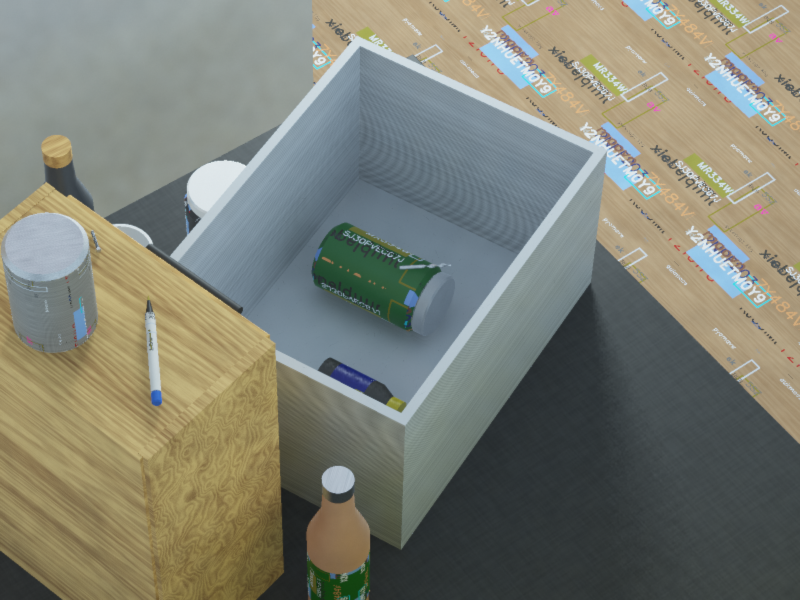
The segment joining the jar @ column 381, row 280 and the pen @ column 153, row 355 has a length of 0.51 m.
Taking depth into account, the can @ column 50, row 282 and the bottle @ column 338, row 542 are 0.41 m apart.
distance from point column 131, row 51 to point column 399, row 200 is roughly 0.41 m
The Euclidean distance from point column 314, row 228 to point column 335, row 273 measures 0.11 m.
Checking the jar @ column 381, row 280 against the can @ column 50, row 282, the farther from the camera turns out to be the jar.
